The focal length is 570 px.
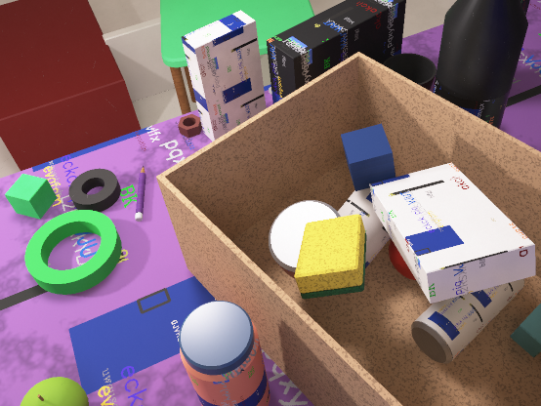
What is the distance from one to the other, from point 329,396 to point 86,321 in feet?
1.026

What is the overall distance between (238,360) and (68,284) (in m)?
0.304

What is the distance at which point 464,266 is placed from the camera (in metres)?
0.473

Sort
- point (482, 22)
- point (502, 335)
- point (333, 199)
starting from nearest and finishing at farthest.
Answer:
point (482, 22), point (502, 335), point (333, 199)

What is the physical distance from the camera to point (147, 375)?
638mm

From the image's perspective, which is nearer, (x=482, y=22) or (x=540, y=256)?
(x=482, y=22)

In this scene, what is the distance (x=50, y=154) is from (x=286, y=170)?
1370 mm

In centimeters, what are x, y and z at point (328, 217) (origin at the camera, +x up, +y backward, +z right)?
(-1.5, -61.3, 6.2)

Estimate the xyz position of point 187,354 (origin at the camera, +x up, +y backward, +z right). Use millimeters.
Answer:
(-127, -491, -70)

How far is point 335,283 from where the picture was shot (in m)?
0.514

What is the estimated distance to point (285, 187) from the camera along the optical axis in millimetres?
756

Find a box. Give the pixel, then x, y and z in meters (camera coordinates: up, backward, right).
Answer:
(226,72), at (0.181, -0.788, -0.062)

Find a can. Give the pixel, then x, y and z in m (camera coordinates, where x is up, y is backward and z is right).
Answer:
(460, 320), at (-0.120, -0.587, 0.193)

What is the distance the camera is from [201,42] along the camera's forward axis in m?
0.739

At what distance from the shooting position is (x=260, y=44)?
5.008 ft

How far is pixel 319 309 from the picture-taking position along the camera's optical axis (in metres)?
0.667

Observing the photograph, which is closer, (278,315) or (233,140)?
(278,315)

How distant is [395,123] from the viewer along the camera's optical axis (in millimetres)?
715

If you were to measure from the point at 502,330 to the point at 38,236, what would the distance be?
1.878 feet
